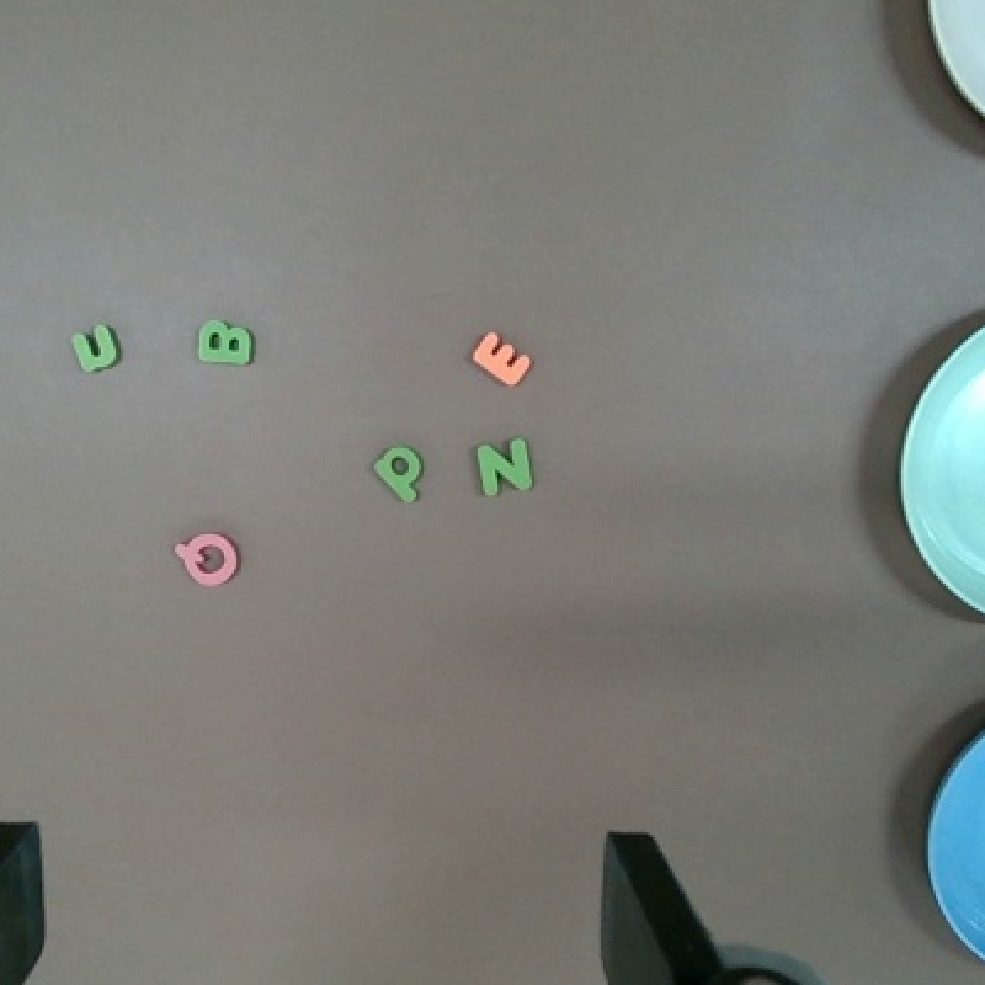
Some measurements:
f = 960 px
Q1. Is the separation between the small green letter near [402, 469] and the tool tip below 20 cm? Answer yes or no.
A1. no

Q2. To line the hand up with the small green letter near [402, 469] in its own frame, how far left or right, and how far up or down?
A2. right 2.1 cm, up 5.5 cm

